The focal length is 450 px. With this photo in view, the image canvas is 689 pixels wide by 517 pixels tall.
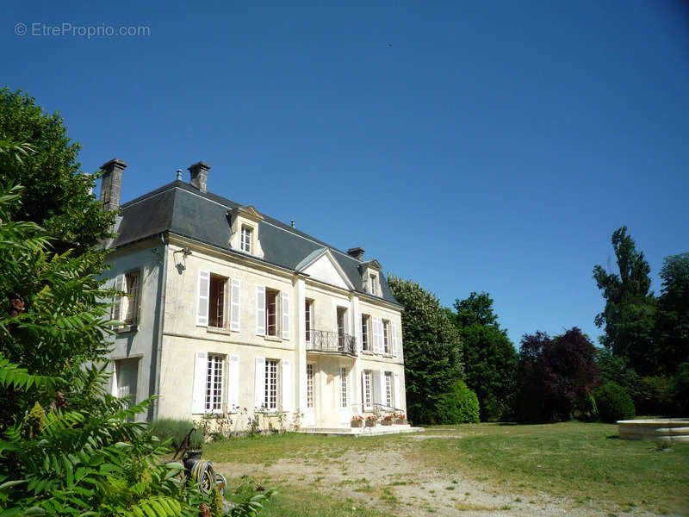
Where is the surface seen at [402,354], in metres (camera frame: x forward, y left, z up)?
(26.27, -3.36, -5.56)

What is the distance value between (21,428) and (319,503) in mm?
5676

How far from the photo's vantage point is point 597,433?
15109 millimetres

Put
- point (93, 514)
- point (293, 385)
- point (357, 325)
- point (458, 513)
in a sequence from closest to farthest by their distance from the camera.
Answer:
1. point (93, 514)
2. point (458, 513)
3. point (293, 385)
4. point (357, 325)

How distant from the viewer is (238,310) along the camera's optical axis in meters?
16.7

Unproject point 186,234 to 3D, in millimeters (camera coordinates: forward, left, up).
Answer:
(15117, 5264, 789)

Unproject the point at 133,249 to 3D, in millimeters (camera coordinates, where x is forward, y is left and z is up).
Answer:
(15414, 7151, 307)

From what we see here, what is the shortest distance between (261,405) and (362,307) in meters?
8.53

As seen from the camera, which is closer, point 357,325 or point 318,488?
point 318,488

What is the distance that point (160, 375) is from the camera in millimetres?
13633

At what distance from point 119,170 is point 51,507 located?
17749 millimetres

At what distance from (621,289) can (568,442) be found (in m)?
41.4

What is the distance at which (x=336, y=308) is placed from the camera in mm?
21797

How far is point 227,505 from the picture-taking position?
5816 millimetres

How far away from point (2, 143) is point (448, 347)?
2962cm

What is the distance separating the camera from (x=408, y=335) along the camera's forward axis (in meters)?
29.0

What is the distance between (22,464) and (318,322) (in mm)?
19099

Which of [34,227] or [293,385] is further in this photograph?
[293,385]

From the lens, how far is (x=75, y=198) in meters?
9.03

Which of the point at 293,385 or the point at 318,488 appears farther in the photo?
the point at 293,385

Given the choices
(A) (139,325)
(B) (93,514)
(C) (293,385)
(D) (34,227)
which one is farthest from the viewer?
(C) (293,385)

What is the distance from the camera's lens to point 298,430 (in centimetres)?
1781

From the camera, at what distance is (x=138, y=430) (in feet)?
6.17
